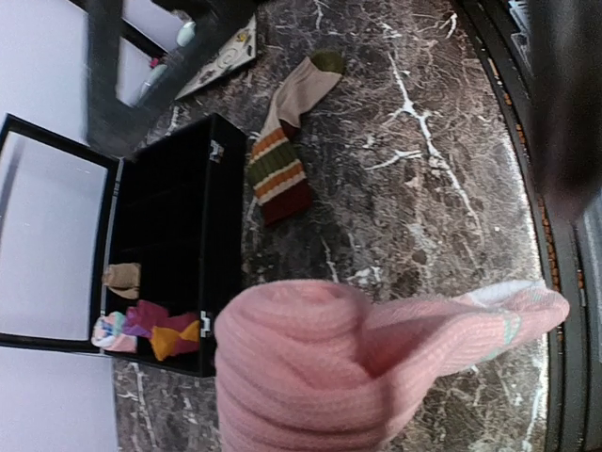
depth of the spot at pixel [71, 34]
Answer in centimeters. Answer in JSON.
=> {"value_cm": 56}
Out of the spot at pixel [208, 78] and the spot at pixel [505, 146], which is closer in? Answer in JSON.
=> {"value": "spot at pixel [505, 146]"}
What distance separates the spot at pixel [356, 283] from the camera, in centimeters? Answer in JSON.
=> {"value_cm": 35}
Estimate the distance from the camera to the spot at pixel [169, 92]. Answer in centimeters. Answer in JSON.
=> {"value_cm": 9}
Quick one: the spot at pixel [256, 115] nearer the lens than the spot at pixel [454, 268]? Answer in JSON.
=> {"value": false}
